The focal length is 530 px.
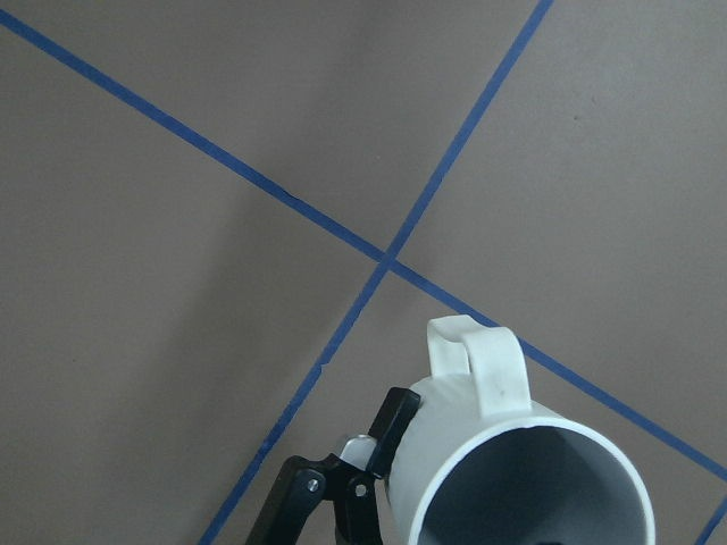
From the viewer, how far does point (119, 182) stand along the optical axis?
412mm

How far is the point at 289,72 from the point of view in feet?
1.37

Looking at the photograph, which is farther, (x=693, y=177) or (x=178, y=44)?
(x=693, y=177)

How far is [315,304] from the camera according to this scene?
43.5 centimetres

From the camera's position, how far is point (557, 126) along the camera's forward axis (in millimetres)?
441

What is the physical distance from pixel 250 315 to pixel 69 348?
0.14 metres

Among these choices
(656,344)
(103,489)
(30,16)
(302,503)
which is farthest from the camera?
(656,344)

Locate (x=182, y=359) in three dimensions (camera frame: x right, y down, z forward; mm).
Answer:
(-147, 68, 428)

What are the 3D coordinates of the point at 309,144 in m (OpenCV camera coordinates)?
(-0.044, -0.105, 0.423)

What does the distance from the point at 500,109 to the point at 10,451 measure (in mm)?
484

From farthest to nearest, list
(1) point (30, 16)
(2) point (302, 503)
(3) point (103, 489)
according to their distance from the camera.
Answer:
(3) point (103, 489) → (1) point (30, 16) → (2) point (302, 503)

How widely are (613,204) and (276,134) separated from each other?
11.39 inches

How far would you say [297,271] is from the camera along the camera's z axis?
43.1cm

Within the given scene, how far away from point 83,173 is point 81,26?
0.11 meters

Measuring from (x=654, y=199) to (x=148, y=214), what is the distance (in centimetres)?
42.2

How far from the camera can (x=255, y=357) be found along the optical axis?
434 millimetres

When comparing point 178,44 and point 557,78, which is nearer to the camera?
point 178,44

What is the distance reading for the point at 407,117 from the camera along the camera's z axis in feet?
1.41

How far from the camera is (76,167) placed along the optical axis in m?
0.41

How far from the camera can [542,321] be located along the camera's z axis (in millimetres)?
454

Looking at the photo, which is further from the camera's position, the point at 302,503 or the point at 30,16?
the point at 30,16

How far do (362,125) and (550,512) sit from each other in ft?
1.02

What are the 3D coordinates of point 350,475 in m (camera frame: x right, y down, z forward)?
(-0.005, 0.073, 0.194)
